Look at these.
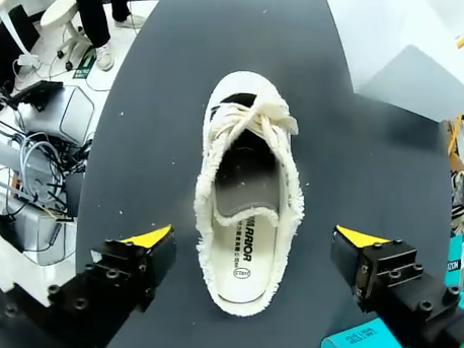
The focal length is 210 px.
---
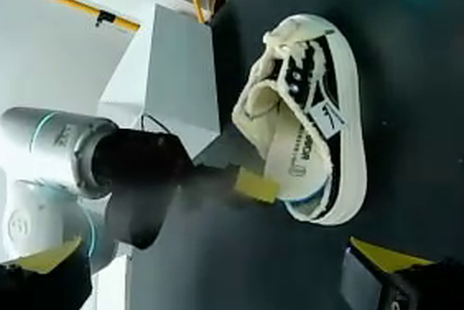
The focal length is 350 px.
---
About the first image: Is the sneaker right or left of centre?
Left.
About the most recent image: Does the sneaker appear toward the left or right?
Right.
